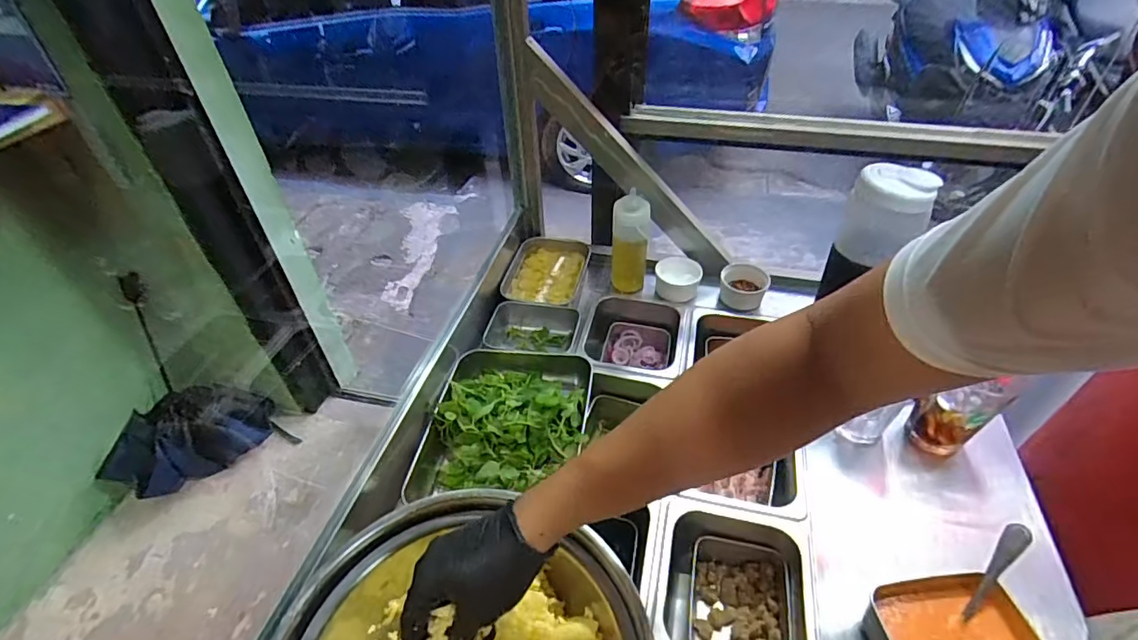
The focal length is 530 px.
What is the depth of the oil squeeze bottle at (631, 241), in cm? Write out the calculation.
Opposite edges: (633, 188), (629, 294)
Physical span ≈ 17.5 cm
Span in pixels = √((633 − 629)² + (294 − 188)²) = 106 px
Distance = focal length × physical span ÷ span in pixels = 530 × 17.5 ÷ 106 = 87.5 cm
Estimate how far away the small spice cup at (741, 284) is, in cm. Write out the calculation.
Opposite edges: (719, 283), (770, 283)
Physical span ≈ 8.5 cm
Span in pixels = 770 − 719 = 51 px
Distance = focal length × physical span ÷ span in pixels = 530 × 8.5 ÷ 51 = 88.3 cm
